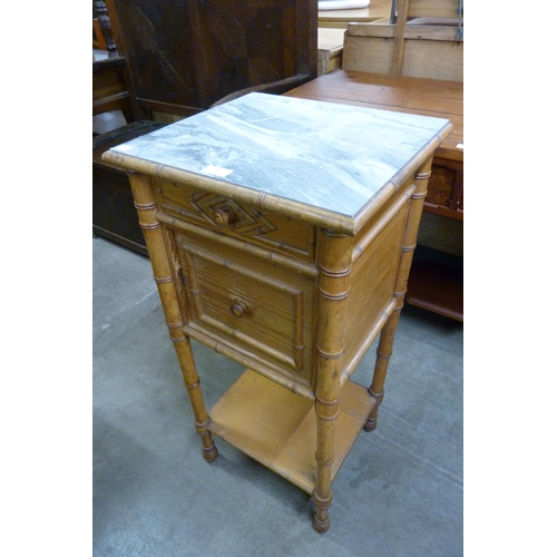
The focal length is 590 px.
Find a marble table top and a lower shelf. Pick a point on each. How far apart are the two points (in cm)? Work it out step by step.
Marble table top: at (292, 149), depth ≈ 106.2 cm
Lower shelf: at (285, 426), depth ≈ 153.8 cm
Difference in the image plane ≈ 61.3 cm
Depth difference = 153.8 - 106.2 = 47.6 cm
Straight-line distance = √(difference in the image plane² + depth difference²) = √(61.3² + 47.6²) = 77.6 cm
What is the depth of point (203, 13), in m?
2.055
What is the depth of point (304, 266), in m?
0.999
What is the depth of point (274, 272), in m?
1.064
